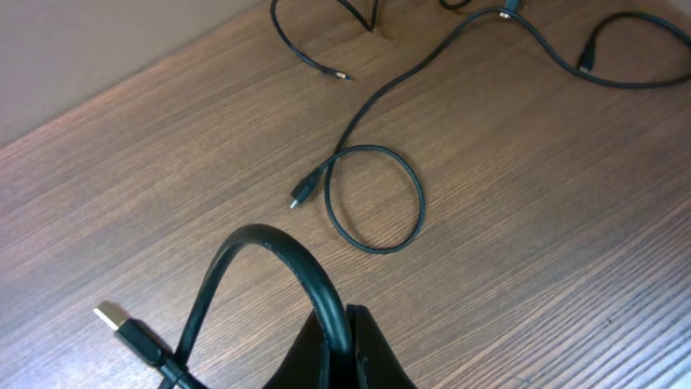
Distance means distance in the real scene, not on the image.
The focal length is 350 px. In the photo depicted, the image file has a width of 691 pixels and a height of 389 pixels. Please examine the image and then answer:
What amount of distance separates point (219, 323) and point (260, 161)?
0.181 m

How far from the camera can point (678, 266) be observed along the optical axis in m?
0.336

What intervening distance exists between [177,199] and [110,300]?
0.126m

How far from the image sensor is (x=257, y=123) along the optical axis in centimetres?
43.0

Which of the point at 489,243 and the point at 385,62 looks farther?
the point at 385,62

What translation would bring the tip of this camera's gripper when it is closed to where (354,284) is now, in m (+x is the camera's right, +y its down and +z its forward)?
(0.013, 0.057, 0.259)

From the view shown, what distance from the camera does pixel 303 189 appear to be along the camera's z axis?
0.384 m

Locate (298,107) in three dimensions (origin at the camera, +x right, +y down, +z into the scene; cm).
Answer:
(-5.4, -10.7, 43.3)

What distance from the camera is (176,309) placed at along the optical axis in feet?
1.183

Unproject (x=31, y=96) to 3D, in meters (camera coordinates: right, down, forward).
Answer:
(-0.376, -0.118, 0.421)

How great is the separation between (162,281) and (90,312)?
0.269 feet

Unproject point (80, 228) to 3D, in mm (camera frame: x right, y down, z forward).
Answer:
(-303, 40, 402)

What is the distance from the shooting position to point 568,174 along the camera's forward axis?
37.5 cm

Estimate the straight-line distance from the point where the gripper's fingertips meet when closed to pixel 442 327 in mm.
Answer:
274

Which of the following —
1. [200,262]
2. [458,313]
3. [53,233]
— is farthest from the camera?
[53,233]

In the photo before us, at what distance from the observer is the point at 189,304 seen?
36.1 cm

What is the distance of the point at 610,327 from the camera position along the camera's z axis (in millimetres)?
323

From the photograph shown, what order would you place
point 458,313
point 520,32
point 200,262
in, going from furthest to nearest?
point 520,32, point 200,262, point 458,313

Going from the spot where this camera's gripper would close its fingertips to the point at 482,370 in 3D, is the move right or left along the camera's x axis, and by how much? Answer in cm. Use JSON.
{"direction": "right", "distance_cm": 12.9}

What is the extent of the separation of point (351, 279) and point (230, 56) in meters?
0.335

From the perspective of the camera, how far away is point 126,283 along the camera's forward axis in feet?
1.228

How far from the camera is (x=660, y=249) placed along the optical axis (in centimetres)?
34.3

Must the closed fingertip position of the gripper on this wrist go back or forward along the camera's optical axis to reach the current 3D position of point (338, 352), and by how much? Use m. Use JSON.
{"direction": "back", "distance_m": 0.022}

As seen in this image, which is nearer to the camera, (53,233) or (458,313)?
(458,313)

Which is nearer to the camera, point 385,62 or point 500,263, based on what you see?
point 500,263

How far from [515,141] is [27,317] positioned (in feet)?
1.858

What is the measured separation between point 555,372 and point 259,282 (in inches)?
11.50
